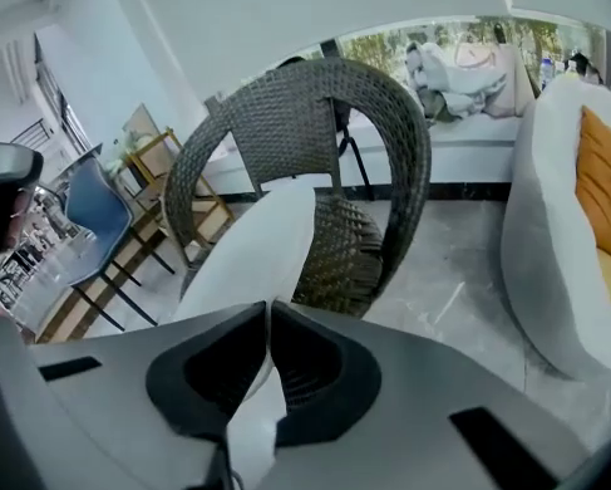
**Question:** Depth reading at the spot at 149,236, in mm? Format: JSON
**Answer:** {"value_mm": 1196}

**Question:** what is distance between the spot at 363,279 and the spot at 302,171
Use mm. Format: JSON
**Answer:** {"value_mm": 301}

**Question:** Between the spot at 302,171 and the spot at 127,172, what's closest to the camera? Format: JSON
**Answer:** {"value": "spot at 302,171"}

**Question:** Can you tell how far the spot at 148,125 is from the camera, in mm? Format: JSON
**Answer:** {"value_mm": 923}

